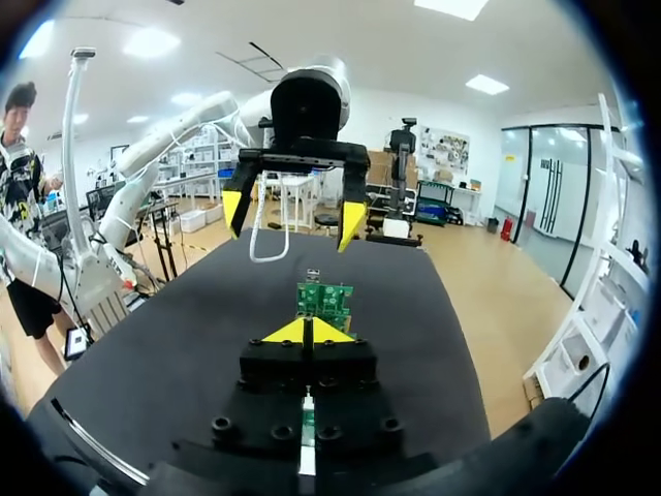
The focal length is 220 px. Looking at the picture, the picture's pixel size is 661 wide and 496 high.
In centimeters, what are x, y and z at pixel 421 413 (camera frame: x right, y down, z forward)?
(14.6, 23.9, 20.2)

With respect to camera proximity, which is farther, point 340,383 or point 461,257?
point 461,257

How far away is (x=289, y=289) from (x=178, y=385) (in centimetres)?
31.6

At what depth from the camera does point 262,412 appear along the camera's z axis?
56 millimetres

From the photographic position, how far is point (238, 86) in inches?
141.76

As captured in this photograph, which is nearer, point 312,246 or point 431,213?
point 312,246

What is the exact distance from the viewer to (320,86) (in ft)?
0.52

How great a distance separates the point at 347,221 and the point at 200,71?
4.33 metres

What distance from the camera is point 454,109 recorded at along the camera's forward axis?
3.28 meters

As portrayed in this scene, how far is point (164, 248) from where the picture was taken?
1.40 metres

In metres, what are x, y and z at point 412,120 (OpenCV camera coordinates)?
(1.159, -1.444, 2.152)

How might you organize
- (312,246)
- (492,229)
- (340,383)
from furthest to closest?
(492,229)
(312,246)
(340,383)

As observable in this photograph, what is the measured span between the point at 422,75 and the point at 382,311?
4.12 m

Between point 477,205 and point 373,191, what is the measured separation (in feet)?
8.24

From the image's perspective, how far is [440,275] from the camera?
2009 millimetres

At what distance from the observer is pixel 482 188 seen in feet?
12.26

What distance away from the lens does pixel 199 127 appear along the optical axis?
585mm

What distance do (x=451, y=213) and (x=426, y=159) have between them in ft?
4.03

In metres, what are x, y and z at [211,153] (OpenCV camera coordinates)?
(-2.543, -2.115, 4.572)

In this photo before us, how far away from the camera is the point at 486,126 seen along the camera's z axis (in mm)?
3188

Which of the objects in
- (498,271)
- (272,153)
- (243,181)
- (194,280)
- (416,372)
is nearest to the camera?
(243,181)

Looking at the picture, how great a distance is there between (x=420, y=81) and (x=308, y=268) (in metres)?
4.25
